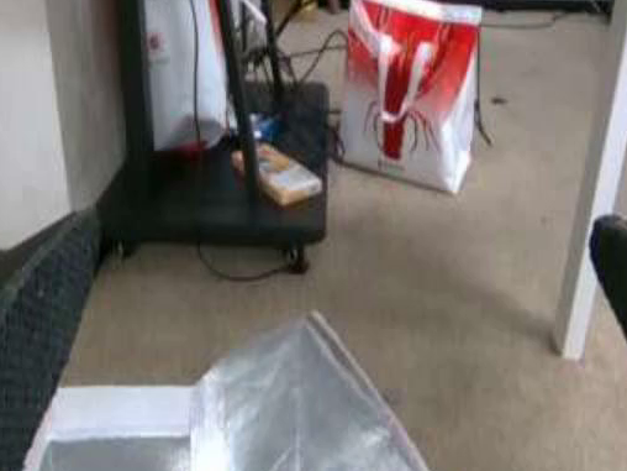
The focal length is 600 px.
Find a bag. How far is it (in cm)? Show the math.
Location: (410, 99)
Edge pixels: (346, 82), (475, 92)
Size in pixels = √((475 − 346)² + (92 − 82)²) = 129 px
Physical size ≈ 27.8 cm
Distance from the camera = focal length × physical size ÷ size in pixels = 600 × 27.8 ÷ 129 = 129.3 cm
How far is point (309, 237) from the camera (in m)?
1.030
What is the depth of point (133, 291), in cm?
101.1
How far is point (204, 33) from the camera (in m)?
1.117
